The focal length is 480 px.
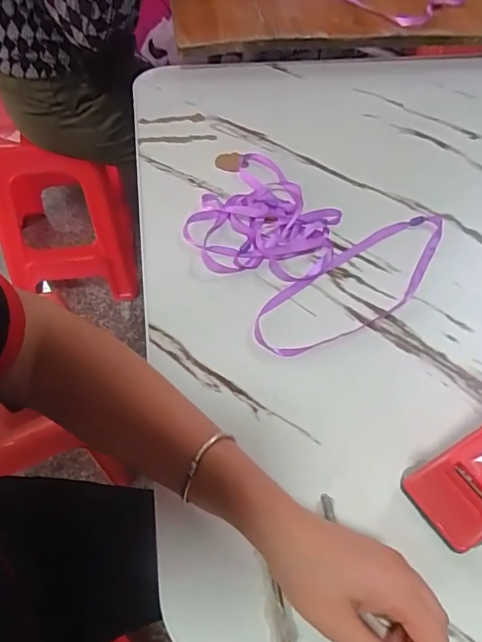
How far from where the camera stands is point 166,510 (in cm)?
34.1

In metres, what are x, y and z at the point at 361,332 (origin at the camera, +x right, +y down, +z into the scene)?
(0.115, 0.012, 0.466)

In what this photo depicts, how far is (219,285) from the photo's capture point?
49.6cm

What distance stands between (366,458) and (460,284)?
23.0 centimetres

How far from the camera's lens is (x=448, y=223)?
57.5 centimetres

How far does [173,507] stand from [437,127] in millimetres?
644

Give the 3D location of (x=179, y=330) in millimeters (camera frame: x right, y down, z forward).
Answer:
(-59, 10, 454)

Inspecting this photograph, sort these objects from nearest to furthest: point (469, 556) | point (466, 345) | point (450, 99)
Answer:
point (469, 556) < point (466, 345) < point (450, 99)

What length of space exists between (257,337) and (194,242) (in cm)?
14.3

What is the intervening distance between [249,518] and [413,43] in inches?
32.37

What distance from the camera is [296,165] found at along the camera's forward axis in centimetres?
64.1

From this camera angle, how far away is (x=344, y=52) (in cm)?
78.9

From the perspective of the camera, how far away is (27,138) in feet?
3.49

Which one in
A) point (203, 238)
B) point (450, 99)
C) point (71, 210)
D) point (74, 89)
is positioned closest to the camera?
point (203, 238)

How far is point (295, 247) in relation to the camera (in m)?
0.53

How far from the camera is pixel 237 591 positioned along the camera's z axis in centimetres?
31.3

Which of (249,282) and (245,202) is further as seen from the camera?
(245,202)

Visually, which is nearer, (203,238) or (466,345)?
(466,345)

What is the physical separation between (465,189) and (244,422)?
1.468ft

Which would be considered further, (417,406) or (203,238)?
(203,238)

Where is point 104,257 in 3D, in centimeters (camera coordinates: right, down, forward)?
(-38.2, -17.4, 133.5)

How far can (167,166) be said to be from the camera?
2.043 feet

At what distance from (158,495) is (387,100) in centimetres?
66.9
